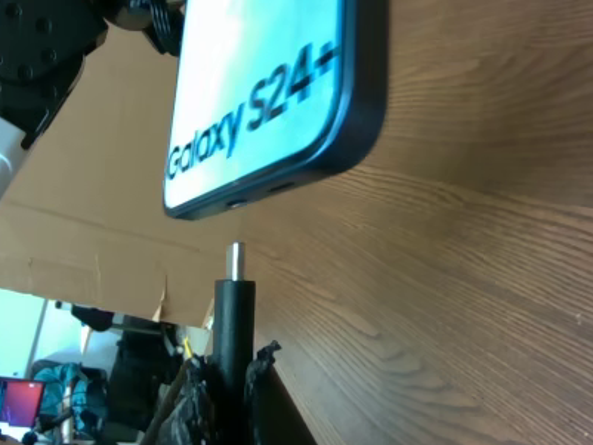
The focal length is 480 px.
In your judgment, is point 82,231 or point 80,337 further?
point 80,337

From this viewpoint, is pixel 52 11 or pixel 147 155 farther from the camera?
pixel 147 155

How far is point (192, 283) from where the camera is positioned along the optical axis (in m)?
0.89

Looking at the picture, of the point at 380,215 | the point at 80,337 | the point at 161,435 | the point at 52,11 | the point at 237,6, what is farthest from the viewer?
the point at 80,337

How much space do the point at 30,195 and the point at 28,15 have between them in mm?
614

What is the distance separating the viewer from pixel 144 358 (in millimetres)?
3388

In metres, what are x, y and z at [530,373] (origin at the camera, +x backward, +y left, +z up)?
(-0.358, -0.162, -0.105)

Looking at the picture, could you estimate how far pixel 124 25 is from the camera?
25.4cm

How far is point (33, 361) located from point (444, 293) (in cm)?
358.6

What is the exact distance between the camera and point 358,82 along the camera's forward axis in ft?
0.20

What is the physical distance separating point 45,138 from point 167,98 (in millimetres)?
214

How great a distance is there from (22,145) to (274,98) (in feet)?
0.67

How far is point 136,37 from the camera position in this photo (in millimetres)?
769

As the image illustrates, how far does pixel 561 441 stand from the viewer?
1.081 ft

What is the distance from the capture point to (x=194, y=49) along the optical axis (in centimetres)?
11.7

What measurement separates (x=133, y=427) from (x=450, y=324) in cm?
317.1

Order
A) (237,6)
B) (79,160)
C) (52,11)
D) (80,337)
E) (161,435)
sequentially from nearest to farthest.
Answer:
(161,435), (237,6), (52,11), (79,160), (80,337)

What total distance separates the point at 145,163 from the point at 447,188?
533 mm

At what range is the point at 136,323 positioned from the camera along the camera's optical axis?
3404 millimetres

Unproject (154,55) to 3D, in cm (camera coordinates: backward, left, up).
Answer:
(-78.6, 24.2, 28.5)

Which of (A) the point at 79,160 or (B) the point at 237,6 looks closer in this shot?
(B) the point at 237,6

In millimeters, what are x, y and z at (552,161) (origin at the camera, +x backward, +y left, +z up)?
(-383, -192, 46)

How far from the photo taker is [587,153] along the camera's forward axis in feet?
1.19
